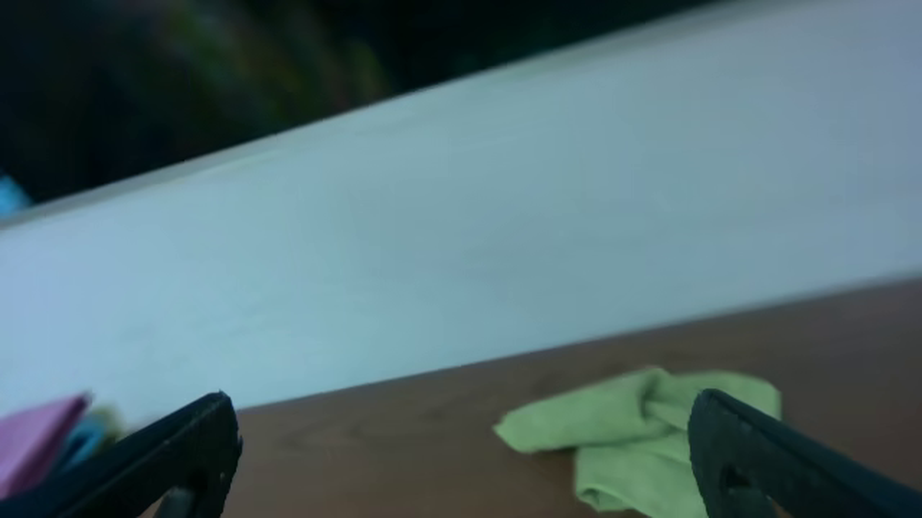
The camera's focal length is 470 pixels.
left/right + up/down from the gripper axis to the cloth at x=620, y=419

15.4 centimetres right, 25.5 centimetres down

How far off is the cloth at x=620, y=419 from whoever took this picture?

~44.5 centimetres

